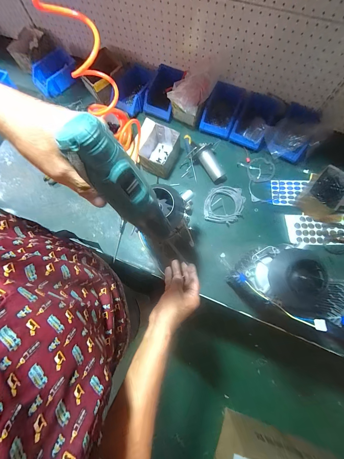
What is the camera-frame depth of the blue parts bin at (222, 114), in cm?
80.6
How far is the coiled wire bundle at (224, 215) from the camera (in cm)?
74.8
